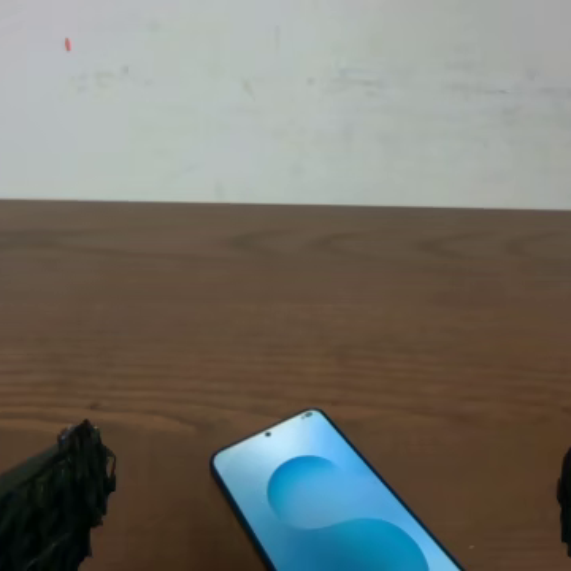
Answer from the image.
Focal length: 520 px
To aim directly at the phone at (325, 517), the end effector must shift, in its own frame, down.
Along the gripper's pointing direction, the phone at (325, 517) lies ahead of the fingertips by 11.3 cm.
